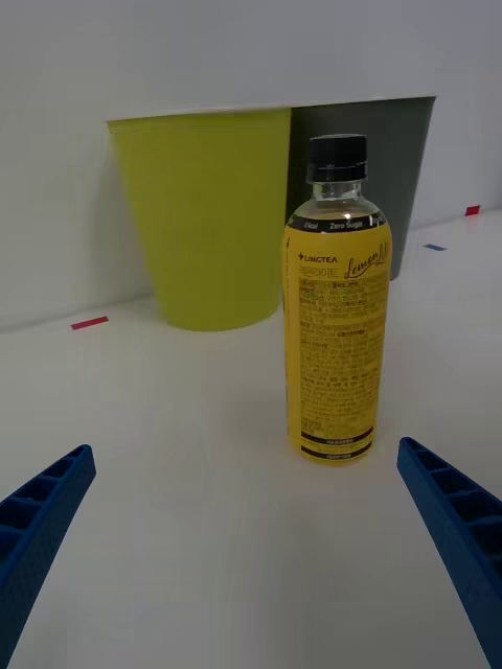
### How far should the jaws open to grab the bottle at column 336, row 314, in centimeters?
~6.0 cm

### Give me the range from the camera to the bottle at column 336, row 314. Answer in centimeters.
~22.9 cm

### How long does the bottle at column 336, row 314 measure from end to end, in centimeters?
~20.2 cm

